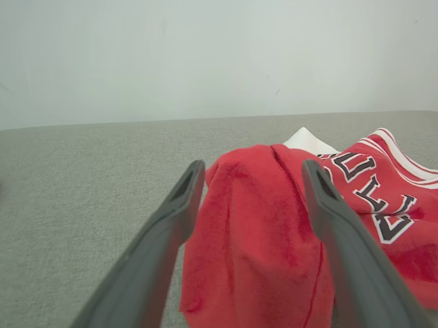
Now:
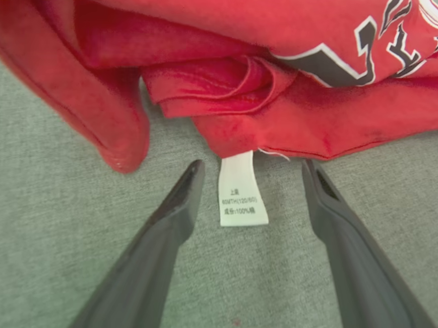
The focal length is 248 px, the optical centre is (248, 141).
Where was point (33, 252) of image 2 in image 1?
out of view
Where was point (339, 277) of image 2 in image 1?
on the gripper
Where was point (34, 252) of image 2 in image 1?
out of view
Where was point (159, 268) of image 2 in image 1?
on the gripper
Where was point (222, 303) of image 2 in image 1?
out of view
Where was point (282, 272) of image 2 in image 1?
out of view
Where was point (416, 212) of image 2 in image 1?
out of view
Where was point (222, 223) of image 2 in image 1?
out of view
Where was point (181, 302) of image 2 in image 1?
out of view
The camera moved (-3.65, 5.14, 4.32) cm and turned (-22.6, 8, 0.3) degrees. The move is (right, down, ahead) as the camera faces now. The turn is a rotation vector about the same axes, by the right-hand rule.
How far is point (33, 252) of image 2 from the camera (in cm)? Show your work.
In image 1: out of view, so can't triangulate
Depth ≈ 8.8 cm
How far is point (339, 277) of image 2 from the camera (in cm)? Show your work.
In image 1: it moves with the camera, so can't triangulate
Depth ≈ 6.5 cm
